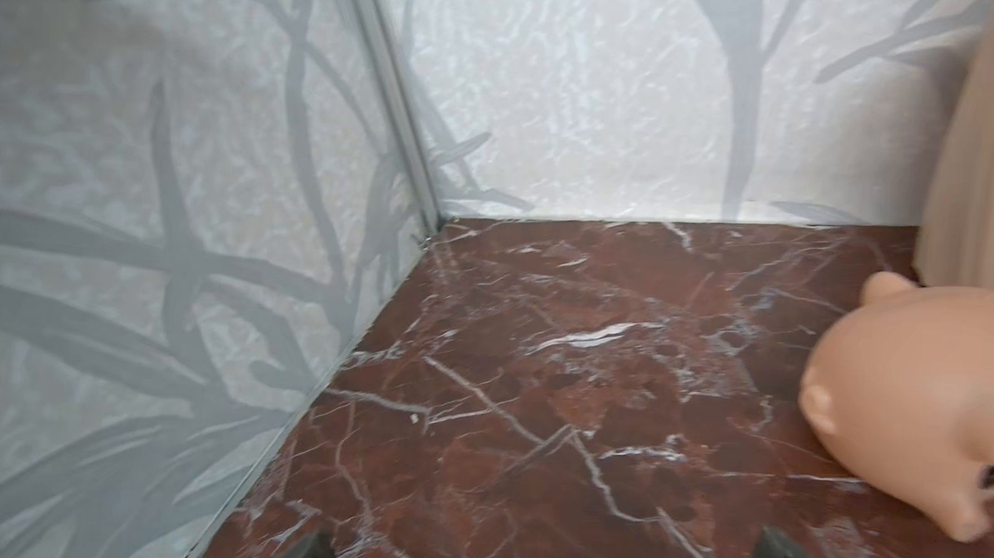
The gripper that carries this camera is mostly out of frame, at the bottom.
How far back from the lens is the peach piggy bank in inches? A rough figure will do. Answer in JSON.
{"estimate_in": 8}

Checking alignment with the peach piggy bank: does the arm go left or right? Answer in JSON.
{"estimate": "right"}

